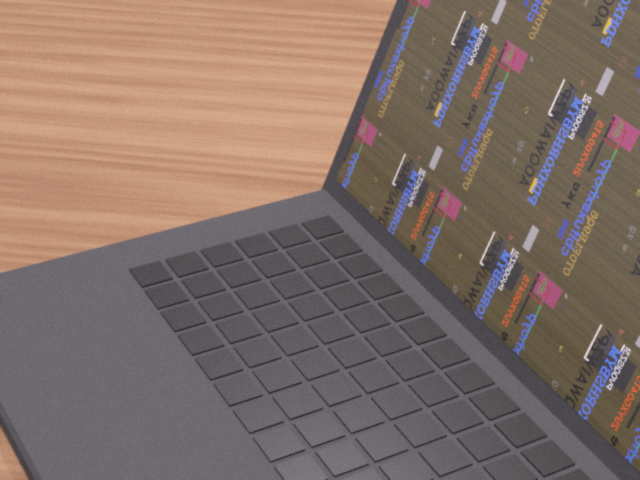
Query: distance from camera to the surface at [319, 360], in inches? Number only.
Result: 23.6
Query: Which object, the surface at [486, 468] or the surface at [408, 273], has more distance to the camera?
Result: surface at [408, 273]
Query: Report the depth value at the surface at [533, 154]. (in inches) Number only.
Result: 23.5
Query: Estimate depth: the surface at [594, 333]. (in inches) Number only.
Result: 22.1
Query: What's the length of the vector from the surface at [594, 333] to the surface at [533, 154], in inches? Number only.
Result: 3.4
